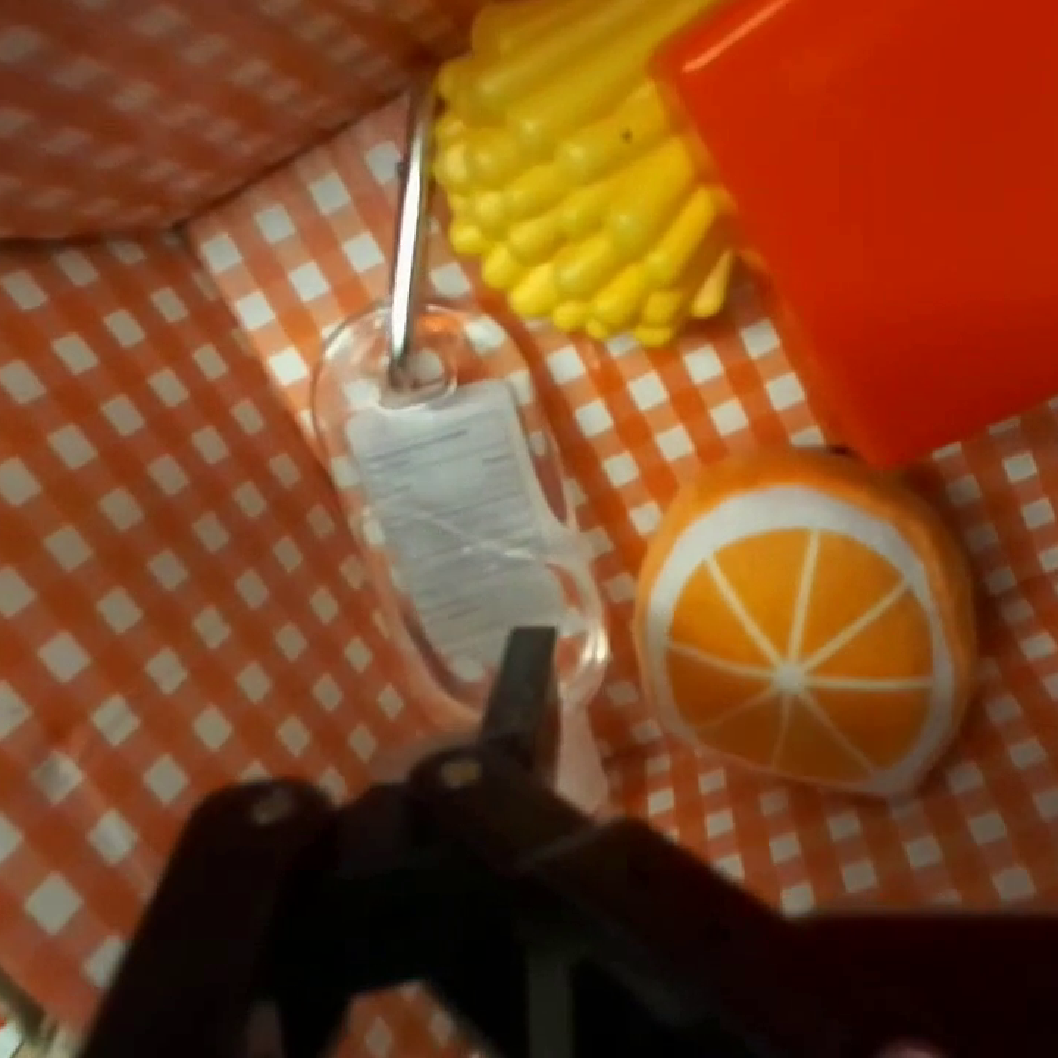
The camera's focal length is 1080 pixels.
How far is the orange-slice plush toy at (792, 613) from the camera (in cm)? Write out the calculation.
Real size ≈ 5.5 cm
Edge pixels: (642, 577), (974, 658)
Apparent size = √((974 − 642)² + (658 − 577)²) = 342 px
Depth = focal length × real size / apparent size = 1080 × 5.5 / 342 = 17.4 cm
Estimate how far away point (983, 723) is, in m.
0.187
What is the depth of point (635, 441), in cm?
19.5
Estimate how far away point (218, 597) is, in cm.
16.7
